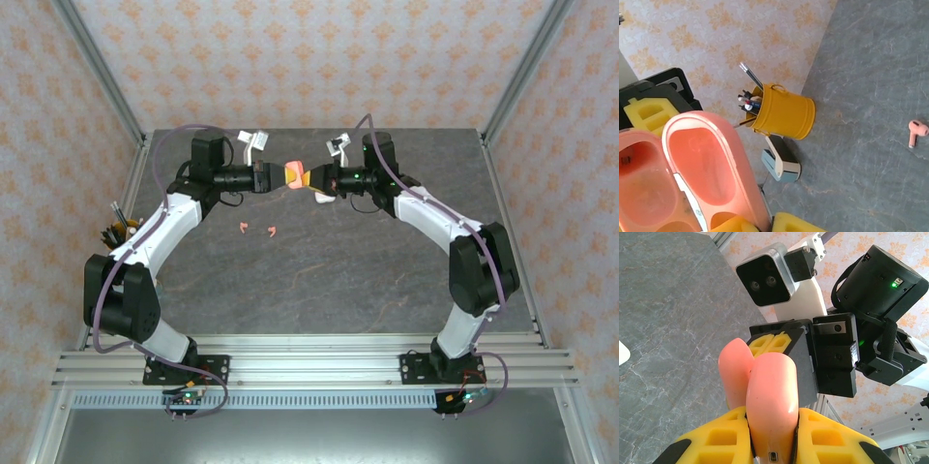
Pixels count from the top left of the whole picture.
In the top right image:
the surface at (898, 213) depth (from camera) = 331 mm.
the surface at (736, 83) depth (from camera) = 682 mm.
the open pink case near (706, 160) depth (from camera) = 80 mm.
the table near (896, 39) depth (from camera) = 409 mm.
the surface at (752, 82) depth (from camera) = 692 mm.
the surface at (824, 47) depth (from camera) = 605 mm.
